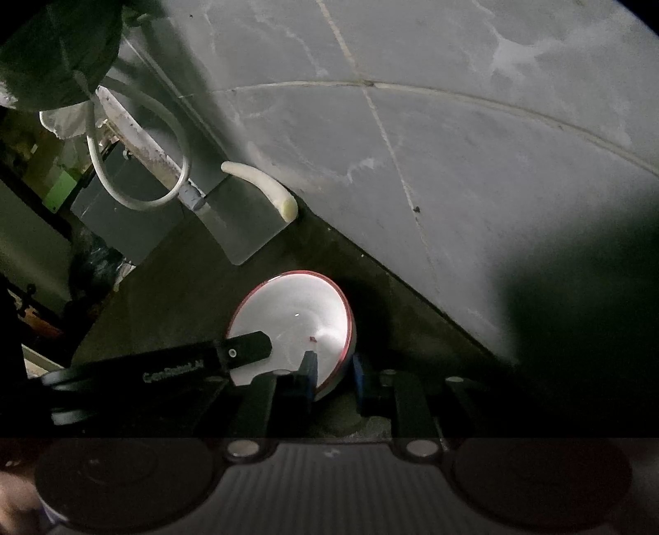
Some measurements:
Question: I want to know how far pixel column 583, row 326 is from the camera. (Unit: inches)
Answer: 2.7 in or so.

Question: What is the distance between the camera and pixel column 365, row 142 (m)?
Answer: Maybe 0.107 m.

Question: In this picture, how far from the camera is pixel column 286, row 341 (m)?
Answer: Maybe 0.185 m.

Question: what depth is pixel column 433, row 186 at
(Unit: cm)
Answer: Looks like 9.3 cm.

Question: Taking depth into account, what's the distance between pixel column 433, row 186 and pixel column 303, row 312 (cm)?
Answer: About 11.8 cm apart.

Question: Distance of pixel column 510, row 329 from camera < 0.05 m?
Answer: no

